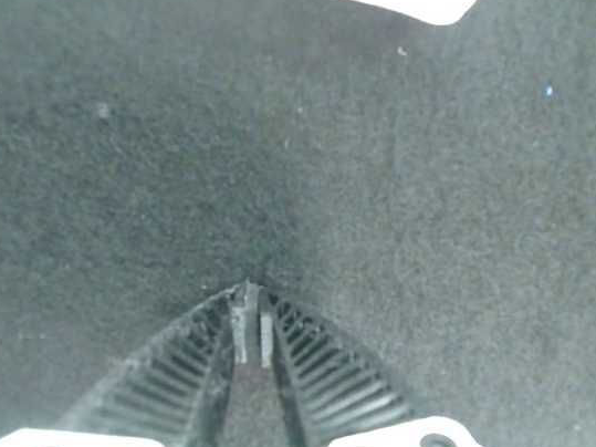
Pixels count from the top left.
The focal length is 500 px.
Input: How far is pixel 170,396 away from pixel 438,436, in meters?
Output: 0.05 m.
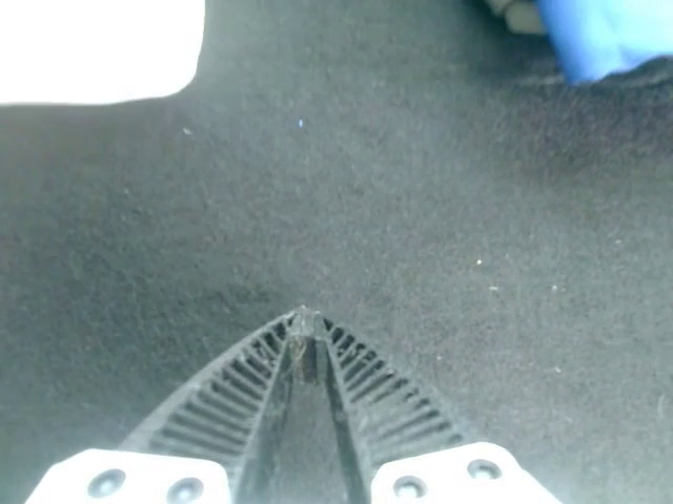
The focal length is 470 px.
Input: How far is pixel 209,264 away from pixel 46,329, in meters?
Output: 0.06 m.
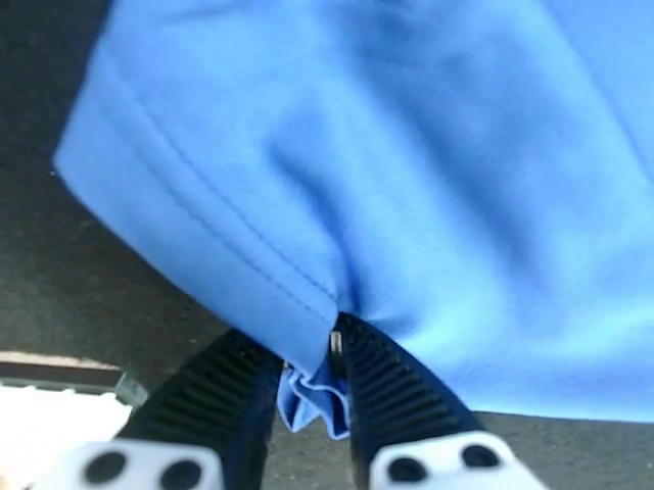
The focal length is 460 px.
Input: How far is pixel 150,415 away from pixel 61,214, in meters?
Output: 0.06 m.
